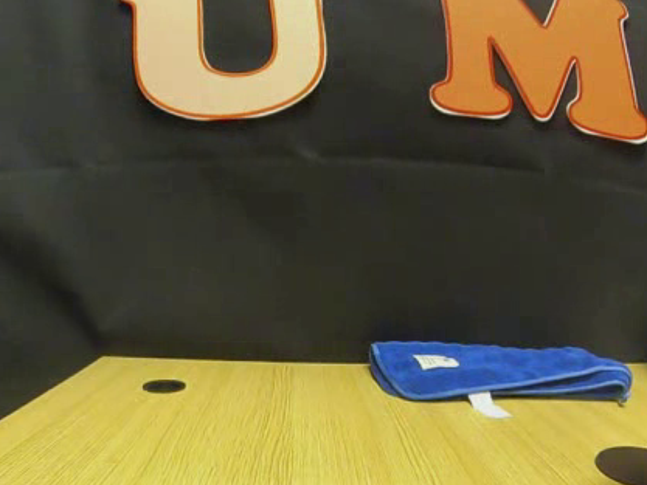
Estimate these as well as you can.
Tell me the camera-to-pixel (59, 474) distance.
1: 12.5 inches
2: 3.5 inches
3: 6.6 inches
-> 1
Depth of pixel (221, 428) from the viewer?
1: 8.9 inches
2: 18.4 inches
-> 2
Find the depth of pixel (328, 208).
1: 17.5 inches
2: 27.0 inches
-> 2
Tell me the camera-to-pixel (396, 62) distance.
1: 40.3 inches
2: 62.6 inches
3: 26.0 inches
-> 3
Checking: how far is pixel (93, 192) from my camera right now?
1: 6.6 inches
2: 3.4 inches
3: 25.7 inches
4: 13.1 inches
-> 3
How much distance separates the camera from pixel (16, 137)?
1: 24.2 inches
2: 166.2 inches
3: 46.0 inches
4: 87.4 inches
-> 1
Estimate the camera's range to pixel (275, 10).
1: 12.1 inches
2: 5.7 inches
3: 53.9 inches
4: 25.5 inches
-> 4
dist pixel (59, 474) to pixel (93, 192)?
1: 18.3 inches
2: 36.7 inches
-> 1
